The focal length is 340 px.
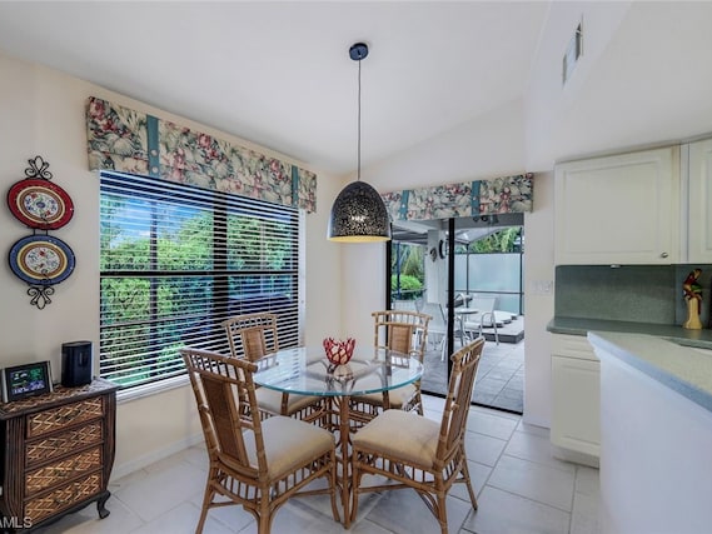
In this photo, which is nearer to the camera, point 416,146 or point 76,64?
point 76,64

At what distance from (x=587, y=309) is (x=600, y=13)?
7.38 feet

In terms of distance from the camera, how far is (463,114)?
11.2ft

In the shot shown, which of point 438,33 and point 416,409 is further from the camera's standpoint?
point 416,409

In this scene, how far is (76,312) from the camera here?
6.91ft

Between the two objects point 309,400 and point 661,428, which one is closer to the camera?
point 661,428

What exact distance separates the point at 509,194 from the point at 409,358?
5.99 feet

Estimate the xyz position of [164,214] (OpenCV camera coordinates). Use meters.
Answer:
(-1.48, -0.40, 2.62)

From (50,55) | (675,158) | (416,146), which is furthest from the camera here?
(416,146)

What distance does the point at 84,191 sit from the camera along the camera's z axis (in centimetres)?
215

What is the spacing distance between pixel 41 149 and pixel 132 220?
2.05 feet

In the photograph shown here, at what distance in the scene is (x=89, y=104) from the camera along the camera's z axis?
6.97ft

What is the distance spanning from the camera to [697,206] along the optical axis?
2280 millimetres

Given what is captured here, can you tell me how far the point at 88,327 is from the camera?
216 centimetres

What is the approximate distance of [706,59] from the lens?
1.42 m

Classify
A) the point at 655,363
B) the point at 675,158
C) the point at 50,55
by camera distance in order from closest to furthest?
1. the point at 655,363
2. the point at 50,55
3. the point at 675,158

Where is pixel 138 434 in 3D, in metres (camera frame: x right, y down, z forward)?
(-1.54, 1.19, 2.40)

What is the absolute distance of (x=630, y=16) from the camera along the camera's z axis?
121cm

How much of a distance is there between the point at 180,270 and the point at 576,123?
9.62 ft

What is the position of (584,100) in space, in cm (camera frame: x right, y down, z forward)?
(120, -87, 182)

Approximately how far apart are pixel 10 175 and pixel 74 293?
724 mm

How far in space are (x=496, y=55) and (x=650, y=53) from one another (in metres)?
1.40

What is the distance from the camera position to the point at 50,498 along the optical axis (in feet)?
5.58
